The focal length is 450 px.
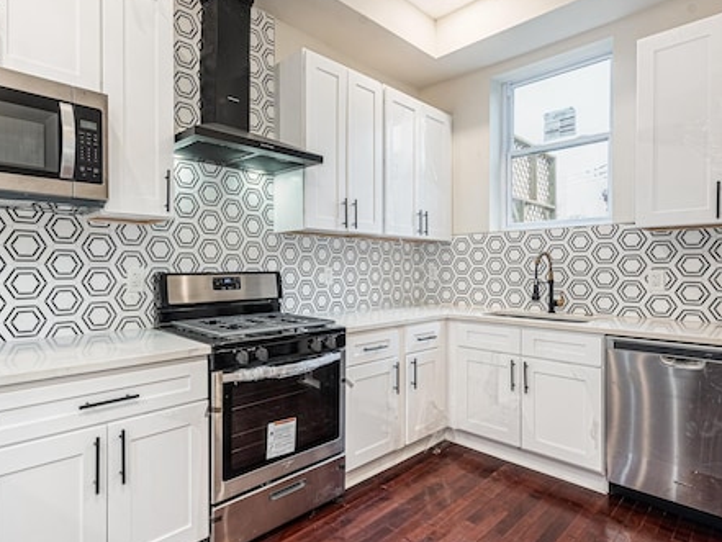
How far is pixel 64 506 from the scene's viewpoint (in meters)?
1.46

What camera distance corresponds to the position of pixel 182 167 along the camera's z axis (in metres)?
2.40

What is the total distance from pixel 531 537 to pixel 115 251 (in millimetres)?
2427

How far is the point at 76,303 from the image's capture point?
78.9 inches

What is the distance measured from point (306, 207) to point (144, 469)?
1602 millimetres

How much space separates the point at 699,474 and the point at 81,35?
3.41 metres

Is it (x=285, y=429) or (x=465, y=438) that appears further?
(x=465, y=438)

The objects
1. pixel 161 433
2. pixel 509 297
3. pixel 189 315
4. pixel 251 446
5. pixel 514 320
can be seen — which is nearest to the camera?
pixel 161 433

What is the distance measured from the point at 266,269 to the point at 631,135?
2525mm

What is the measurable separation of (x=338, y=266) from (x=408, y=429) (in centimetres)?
122

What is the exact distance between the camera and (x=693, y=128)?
258 cm

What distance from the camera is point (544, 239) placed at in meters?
3.47

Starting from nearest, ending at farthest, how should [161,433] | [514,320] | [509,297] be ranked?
[161,433], [514,320], [509,297]

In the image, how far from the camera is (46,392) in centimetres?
141

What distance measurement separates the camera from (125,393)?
160 centimetres

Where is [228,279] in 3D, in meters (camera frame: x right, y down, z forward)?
(-0.77, 0.05, 2.55)

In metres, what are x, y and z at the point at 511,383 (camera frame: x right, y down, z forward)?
(0.95, 0.73, 3.02)

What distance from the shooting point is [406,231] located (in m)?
3.41

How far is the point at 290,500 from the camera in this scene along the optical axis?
2181mm

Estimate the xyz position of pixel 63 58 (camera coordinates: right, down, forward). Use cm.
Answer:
(-117, -84, 169)

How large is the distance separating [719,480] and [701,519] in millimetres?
242

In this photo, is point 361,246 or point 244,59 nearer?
point 244,59

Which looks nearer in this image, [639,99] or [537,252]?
[639,99]
